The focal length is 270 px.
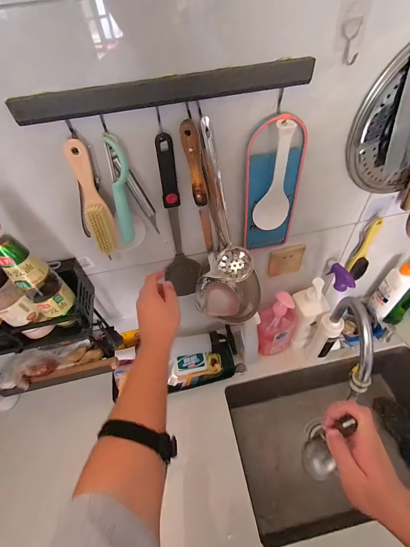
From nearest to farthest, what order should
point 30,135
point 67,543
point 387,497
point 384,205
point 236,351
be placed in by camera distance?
point 67,543 → point 387,497 → point 30,135 → point 384,205 → point 236,351

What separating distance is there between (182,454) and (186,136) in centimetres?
100.6

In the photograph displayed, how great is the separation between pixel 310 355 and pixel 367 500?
485 mm

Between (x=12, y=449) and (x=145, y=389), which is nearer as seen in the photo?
(x=145, y=389)

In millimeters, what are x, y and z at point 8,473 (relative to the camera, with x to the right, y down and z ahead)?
(-590, 601, 803)

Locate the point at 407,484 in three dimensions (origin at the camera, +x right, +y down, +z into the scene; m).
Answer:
(0.617, 0.643, 0.813)

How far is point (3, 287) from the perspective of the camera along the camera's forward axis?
416mm

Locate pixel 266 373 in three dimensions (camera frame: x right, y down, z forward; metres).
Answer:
(0.189, 0.309, 0.824)

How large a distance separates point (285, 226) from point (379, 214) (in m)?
0.248

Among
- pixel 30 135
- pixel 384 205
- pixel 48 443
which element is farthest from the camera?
pixel 48 443

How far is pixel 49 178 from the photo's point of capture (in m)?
0.493

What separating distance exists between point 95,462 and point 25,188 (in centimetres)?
42.5

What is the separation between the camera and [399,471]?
0.834 metres

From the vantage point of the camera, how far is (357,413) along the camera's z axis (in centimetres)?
36.8

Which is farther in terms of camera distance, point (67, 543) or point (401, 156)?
point (401, 156)

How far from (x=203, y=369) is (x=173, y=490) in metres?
0.506

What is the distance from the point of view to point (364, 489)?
0.339 meters

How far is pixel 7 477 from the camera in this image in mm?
798

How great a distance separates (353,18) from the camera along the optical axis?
33.6 cm

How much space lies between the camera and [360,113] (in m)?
0.429

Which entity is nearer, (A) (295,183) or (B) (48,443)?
(A) (295,183)

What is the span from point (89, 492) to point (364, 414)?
1.144 feet

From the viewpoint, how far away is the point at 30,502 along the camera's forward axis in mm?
826
